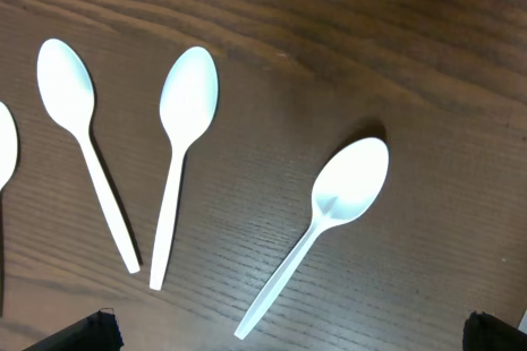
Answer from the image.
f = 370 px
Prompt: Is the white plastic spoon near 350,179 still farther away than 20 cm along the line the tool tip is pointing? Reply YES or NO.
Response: NO.

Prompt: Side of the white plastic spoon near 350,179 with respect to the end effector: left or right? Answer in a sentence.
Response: In this image, the white plastic spoon near 350,179 sits on the gripper's right.

